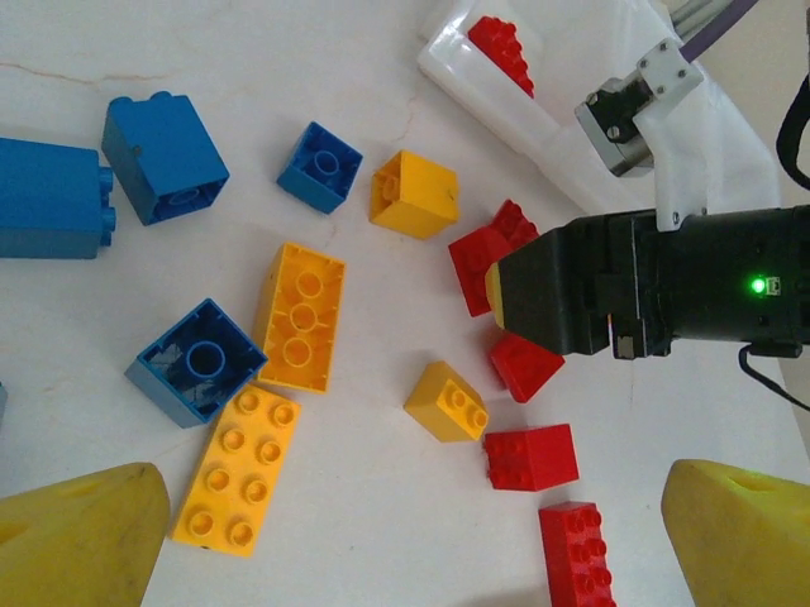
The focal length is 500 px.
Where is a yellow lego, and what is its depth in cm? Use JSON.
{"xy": [220, 517], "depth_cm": 19.1}
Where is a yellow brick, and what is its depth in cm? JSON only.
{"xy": [443, 404], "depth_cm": 24.2}
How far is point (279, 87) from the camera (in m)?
0.268
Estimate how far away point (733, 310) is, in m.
0.193
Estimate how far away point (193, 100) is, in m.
0.238
